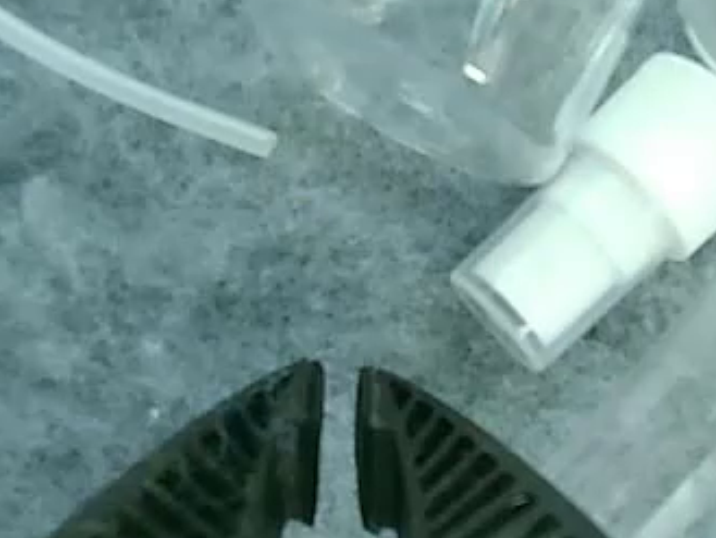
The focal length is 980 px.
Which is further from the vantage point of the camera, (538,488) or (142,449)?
(142,449)

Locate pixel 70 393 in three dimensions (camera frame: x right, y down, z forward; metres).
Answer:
(-0.035, 0.015, 0.122)

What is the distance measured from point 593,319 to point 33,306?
69 mm

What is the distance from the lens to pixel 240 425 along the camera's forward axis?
0.359 ft

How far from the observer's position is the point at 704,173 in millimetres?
117

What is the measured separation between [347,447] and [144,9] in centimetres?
6.1

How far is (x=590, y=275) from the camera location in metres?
0.118

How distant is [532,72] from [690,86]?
2.1 centimetres

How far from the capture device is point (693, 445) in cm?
13.3

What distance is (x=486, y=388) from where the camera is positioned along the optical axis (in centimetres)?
12.9

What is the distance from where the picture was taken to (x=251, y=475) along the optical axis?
0.103 meters

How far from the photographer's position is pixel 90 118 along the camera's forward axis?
12.2 cm

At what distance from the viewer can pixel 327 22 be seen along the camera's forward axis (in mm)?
126

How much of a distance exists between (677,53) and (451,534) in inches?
2.97

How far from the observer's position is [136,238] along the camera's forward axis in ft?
0.402

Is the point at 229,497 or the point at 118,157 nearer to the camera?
the point at 229,497

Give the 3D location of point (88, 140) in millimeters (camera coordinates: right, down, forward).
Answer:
(-33, -16, 122)

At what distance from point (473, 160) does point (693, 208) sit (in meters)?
0.029

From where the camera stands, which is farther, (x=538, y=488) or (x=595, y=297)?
(x=595, y=297)

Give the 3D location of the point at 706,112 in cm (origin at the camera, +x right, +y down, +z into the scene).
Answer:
(4.3, -1.9, 11.9)

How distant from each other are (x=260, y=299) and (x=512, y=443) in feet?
0.125
